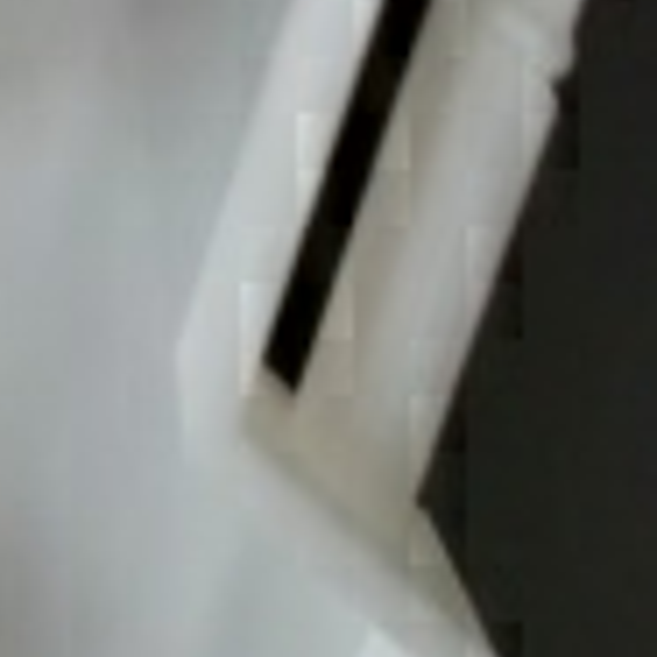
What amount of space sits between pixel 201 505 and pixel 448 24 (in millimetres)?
44

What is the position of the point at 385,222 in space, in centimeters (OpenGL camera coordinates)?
(0.6, 0.6, -12.3)

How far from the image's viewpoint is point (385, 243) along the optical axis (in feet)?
0.402

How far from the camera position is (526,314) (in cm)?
14.2

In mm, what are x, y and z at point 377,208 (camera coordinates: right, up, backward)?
(5, 7, -123)

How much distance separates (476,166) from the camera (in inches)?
4.74

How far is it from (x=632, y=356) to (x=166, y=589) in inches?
2.38

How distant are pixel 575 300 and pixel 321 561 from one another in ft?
0.152

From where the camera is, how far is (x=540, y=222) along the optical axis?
0.141 meters

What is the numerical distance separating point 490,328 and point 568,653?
0.090 ft

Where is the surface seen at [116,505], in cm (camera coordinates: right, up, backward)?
(-2.6, -1.2, -13.5)

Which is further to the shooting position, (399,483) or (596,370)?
(596,370)

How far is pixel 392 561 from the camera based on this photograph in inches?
4.59

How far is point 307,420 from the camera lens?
0.125 meters

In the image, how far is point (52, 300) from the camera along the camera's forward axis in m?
0.131

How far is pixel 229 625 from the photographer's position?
13.9cm

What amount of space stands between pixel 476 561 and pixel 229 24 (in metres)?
0.050

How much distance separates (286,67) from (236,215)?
0.036 feet

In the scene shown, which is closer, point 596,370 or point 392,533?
point 392,533

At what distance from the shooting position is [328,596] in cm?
14.0
